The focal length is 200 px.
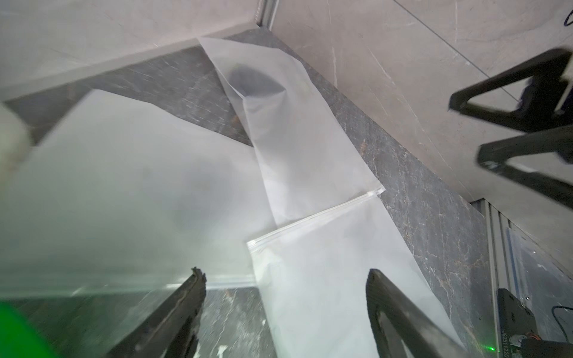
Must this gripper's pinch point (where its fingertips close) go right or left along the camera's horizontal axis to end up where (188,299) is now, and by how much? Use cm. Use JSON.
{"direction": "left", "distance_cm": 3.8}

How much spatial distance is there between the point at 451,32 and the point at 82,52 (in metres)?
0.63

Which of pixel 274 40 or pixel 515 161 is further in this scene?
pixel 274 40

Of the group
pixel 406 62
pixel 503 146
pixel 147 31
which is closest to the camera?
pixel 503 146

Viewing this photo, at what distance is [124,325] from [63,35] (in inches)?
13.13

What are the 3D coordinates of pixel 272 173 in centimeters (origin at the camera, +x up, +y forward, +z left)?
(-0.3, 30.9, 2.0)

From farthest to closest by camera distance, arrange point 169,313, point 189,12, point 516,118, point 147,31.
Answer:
point 189,12, point 147,31, point 516,118, point 169,313

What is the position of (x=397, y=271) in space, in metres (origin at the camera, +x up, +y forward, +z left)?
(-0.147, 0.314, -0.175)

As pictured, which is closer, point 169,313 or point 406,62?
point 169,313

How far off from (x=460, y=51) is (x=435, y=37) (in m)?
0.06

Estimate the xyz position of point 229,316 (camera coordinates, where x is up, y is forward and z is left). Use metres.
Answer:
(-0.144, 0.212, 0.060)

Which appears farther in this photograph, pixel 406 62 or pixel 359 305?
pixel 406 62

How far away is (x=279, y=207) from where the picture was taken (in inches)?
11.14

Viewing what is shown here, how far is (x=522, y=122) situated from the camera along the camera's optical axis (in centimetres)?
18.5

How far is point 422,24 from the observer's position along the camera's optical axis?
16.14 inches

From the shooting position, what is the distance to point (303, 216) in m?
0.29

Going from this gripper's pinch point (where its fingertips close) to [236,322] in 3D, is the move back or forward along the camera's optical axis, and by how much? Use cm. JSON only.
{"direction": "forward", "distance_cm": 11.7}

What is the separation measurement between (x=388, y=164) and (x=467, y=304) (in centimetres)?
26.0

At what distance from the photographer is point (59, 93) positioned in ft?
0.83

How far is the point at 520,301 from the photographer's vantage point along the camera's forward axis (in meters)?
0.37

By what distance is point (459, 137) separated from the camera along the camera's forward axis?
48.3 cm

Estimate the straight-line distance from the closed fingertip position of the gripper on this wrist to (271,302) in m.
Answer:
0.16

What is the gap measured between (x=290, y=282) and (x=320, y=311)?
4.8cm

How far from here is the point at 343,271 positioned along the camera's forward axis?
0.28 meters

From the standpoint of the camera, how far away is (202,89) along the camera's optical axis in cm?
34.4

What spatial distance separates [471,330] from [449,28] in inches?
19.77

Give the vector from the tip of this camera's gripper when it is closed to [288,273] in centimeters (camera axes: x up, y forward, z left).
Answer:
(-6.8, 15.4, -0.3)
